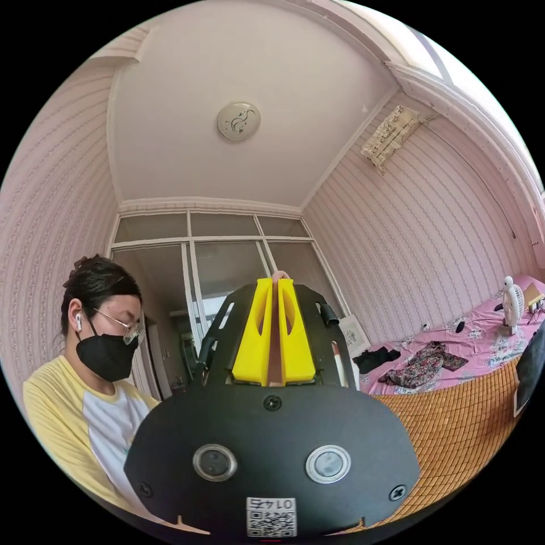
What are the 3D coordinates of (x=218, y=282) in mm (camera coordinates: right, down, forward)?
(-628, 57, 1790)

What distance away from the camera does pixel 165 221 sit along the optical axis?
171.9cm

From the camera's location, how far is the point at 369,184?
5.469 feet

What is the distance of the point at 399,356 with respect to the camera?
1.13 meters

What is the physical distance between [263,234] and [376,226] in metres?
1.56

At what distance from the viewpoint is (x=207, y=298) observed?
165.4 cm

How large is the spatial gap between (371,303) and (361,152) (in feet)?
6.65

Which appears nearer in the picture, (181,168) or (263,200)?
(181,168)

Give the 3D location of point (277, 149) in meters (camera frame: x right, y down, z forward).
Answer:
(0.064, -1.593, 1.601)

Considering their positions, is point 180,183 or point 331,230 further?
point 331,230

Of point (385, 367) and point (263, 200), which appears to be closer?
point (385, 367)

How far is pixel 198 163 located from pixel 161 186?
0.55 meters

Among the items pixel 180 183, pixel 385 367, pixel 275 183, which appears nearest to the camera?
pixel 385 367

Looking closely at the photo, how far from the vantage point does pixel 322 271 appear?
8.116 ft

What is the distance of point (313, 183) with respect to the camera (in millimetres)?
2280

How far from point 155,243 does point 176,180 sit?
0.81 m

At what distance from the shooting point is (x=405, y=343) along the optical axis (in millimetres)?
1266

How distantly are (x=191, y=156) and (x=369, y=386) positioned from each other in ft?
9.29

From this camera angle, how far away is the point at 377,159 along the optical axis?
136.9 centimetres

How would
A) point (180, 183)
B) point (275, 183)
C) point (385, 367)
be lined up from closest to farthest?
1. point (385, 367)
2. point (180, 183)
3. point (275, 183)

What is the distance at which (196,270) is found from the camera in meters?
1.69

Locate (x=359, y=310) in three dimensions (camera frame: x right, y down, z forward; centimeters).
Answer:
(124.3, 47.5, 204.8)

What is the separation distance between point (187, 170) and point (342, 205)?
213.1 cm
